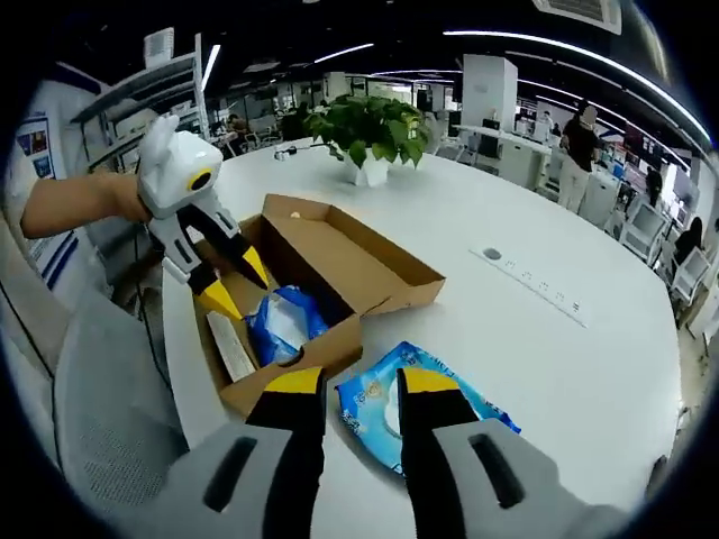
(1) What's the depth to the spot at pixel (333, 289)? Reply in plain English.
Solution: The camera is 25.1cm from the spot at pixel (333, 289).
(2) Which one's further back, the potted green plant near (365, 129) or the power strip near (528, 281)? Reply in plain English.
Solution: I think the potted green plant.
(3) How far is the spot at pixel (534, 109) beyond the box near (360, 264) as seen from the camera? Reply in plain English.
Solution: Looks like 337.5cm.
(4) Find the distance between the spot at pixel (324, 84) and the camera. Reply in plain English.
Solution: About 522.7cm.
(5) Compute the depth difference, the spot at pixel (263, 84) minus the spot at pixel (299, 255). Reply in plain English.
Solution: Depth difference is 432.4cm.
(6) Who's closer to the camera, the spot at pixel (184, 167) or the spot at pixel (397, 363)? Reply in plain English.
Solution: That's the spot at pixel (184, 167).
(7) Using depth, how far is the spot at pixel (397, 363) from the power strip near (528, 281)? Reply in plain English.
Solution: Roughly 31.6cm.
